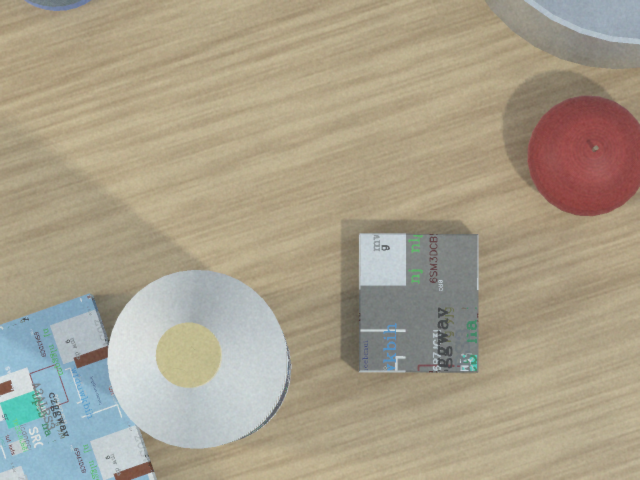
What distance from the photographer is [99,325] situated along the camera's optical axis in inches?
55.16

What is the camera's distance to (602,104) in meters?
1.379

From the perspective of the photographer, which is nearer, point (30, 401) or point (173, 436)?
point (173, 436)

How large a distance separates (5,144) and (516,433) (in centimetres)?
34.6

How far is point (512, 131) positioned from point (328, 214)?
12.0 centimetres

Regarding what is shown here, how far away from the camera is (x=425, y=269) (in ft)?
4.591

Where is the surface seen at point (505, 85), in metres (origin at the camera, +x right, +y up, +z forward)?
(0.110, 0.092, 1.433)

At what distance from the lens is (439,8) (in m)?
1.436

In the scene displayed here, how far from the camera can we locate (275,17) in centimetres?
143.6

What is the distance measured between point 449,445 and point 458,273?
4.05 inches

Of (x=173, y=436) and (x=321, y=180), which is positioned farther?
(x=321, y=180)

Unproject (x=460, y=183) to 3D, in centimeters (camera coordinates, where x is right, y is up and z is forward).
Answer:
(8.3, 3.3, 142.9)

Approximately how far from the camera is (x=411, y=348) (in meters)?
1.396

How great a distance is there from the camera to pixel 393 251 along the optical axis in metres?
1.400

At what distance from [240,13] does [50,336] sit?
8.76 inches

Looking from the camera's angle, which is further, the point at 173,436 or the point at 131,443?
the point at 131,443

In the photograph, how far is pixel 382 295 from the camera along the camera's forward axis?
139.8 cm

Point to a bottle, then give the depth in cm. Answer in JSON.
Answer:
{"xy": [198, 360], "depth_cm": 111.0}
